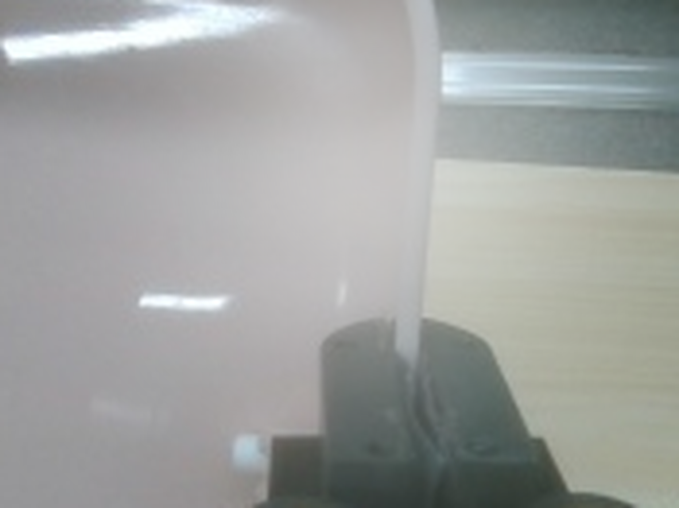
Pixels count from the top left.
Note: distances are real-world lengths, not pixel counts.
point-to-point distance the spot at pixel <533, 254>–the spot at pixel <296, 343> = 19.6 cm
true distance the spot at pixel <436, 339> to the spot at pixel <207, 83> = 7.6 cm
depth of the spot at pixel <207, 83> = 15.8 cm
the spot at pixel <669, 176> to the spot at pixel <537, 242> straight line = 6.1 cm
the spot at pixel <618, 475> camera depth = 28.4 cm
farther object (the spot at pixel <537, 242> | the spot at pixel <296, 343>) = the spot at pixel <537, 242>
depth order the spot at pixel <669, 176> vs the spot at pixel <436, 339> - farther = the spot at pixel <669, 176>
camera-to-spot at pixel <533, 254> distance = 33.3 cm
